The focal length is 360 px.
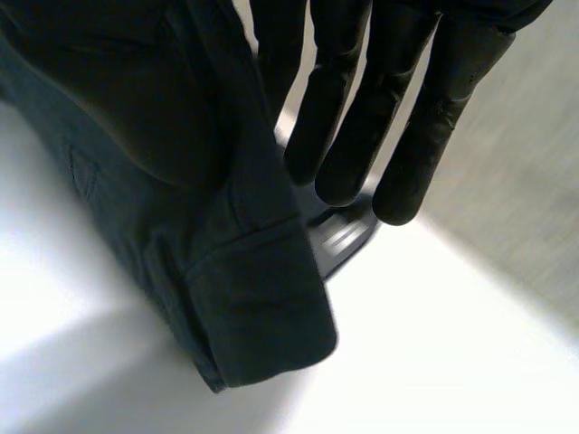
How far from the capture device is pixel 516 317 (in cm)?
51.0

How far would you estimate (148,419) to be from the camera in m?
0.241

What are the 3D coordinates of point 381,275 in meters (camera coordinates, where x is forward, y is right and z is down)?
(0.449, 0.120, 0.077)

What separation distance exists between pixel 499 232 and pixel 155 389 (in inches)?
22.31

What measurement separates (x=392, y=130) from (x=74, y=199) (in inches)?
20.42

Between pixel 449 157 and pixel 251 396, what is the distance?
0.508 m

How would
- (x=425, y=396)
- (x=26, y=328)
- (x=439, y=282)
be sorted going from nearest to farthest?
(x=26, y=328), (x=425, y=396), (x=439, y=282)

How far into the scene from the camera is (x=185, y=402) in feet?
0.846

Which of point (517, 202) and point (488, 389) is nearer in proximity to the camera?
point (488, 389)

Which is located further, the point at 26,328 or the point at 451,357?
the point at 451,357

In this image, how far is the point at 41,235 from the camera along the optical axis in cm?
29.2

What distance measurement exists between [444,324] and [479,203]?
0.840ft

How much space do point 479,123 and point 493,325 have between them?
31.8 cm

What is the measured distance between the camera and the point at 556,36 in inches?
20.18

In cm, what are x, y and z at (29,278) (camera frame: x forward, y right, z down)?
(26.6, -19.4, 4.8)

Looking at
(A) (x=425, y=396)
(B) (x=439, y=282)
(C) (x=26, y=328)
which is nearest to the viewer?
(C) (x=26, y=328)

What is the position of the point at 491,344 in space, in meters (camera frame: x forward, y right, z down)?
(0.446, 0.259, 0.165)

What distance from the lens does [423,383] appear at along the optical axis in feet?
1.184

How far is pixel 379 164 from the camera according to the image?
66.3 cm

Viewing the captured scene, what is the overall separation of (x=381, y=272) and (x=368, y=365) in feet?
0.440

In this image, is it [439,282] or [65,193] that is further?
[439,282]

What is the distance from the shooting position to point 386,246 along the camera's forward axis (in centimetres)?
49.5

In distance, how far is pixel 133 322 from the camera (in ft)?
0.917
